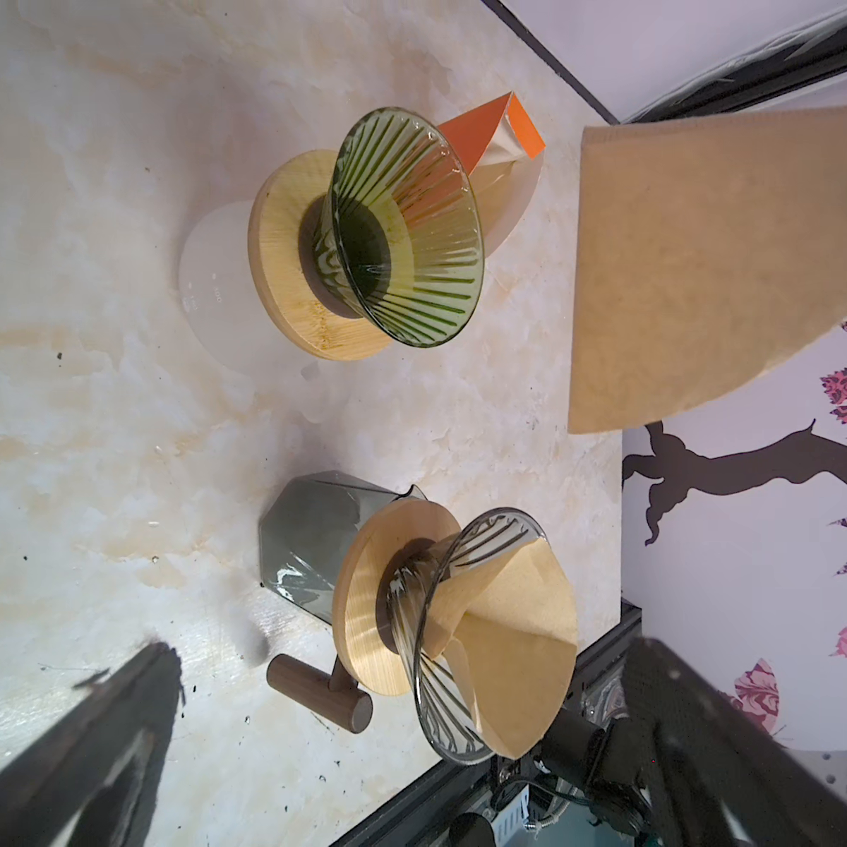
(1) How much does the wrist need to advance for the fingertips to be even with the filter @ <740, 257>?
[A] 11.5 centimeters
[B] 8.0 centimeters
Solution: B
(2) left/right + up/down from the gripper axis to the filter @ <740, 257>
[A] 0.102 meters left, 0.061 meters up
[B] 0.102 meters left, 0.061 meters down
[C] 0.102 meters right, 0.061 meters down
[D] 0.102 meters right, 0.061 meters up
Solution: D
